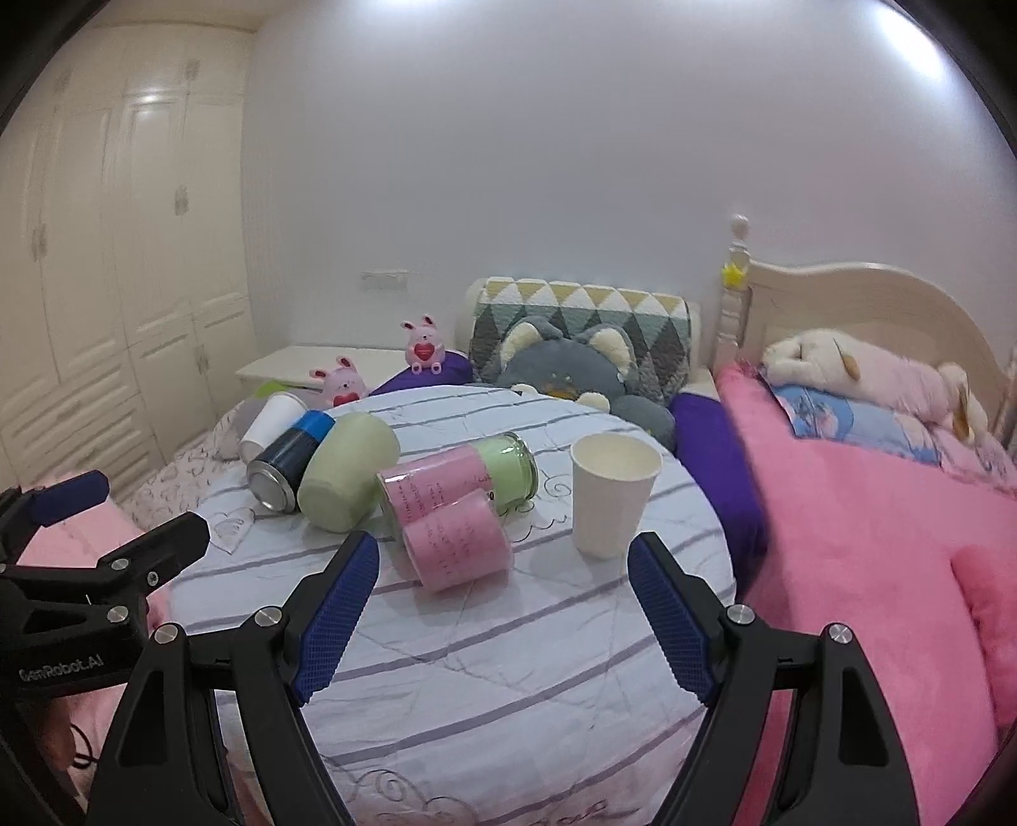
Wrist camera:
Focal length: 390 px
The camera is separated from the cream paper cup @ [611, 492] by 26.4 centimetres.
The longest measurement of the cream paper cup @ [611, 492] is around 10.3 centimetres.
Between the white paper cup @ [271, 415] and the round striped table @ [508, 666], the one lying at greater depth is the white paper cup.
